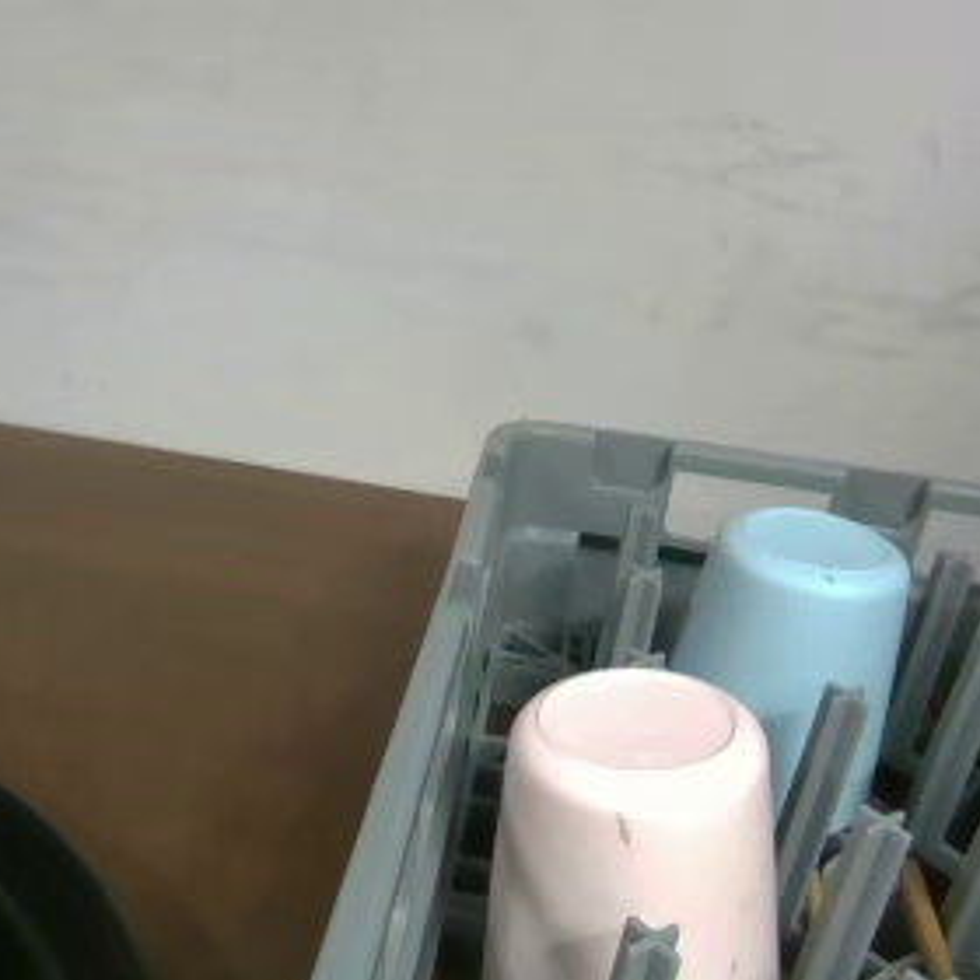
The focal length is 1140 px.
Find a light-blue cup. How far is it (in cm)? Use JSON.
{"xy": [792, 628], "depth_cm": 32.8}
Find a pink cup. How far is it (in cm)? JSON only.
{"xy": [638, 799], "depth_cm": 23.6}
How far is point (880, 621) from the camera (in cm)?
32.6
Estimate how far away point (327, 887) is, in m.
0.358
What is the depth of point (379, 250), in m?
0.585
